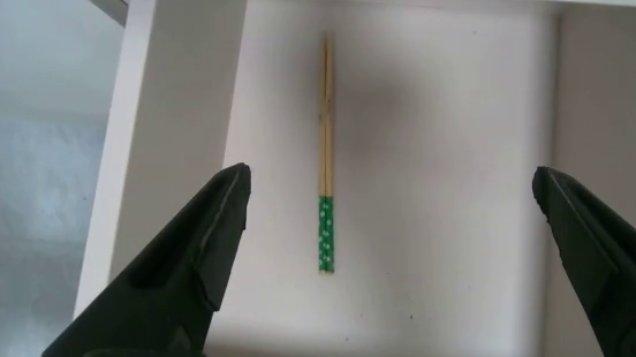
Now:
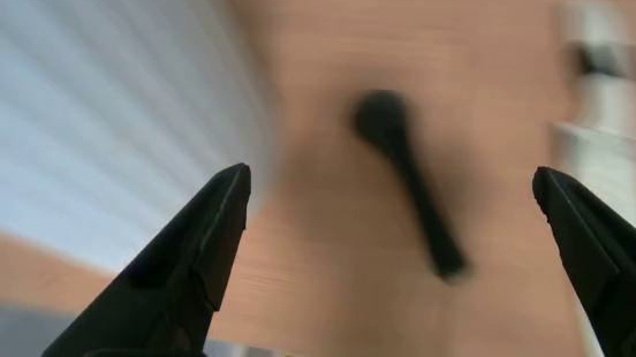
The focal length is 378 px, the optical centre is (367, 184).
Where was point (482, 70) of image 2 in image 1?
out of view
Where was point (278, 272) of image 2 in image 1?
out of view
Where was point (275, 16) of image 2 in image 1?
out of view
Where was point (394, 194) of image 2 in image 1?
out of view
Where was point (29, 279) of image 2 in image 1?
out of view
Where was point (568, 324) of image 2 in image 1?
out of view
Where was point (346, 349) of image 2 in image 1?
out of view
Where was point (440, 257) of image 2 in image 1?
out of view
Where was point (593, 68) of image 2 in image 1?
out of view
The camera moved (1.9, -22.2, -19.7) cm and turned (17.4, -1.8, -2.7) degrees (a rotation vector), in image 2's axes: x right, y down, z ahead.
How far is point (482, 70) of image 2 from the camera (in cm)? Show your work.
Same point in image 1: out of view, so can't triangulate
Estimated depth ≈ 33.6 cm
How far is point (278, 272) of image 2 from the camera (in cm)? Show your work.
Same point in image 1: out of view, so can't triangulate
Estimated depth ≈ 24.8 cm
